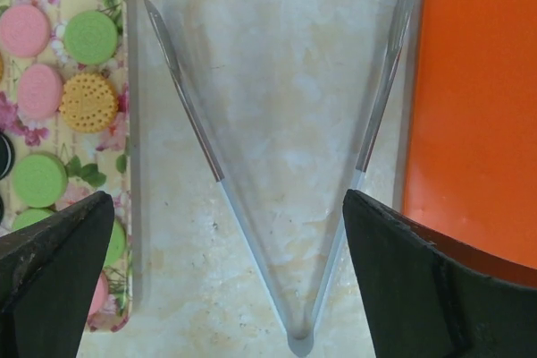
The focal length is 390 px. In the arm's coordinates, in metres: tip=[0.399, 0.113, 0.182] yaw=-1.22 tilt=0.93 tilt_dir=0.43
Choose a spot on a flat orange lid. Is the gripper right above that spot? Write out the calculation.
Flat orange lid: pixel (520, 98)
Going straight down, the gripper lands at: (253, 182)
Offset right in the picture ≈ 0.202 m
Offset up in the picture ≈ 0.064 m
Picture right, in the arm's axes = (cos(yaw), sin(yaw)) = (cos(-1.22), sin(-1.22)) = (0.344, -0.939)
Picture up, in the arm's axes = (-sin(yaw), cos(yaw)) = (0.939, 0.344)
Move = offset right × picture right + offset up × picture up = 0.202 × (0.344, -0.939) + 0.064 × (0.939, 0.344) = (0.130, -0.168) m
Goal = tip + move = (0.399, 0.113) + (0.130, -0.168) = (0.529, -0.055) m
Distance to move = √(0.130² + (-0.168)²) = 0.212 m
Lined up (within 0.02 m)? 0.212 ≥ 0.02, so no
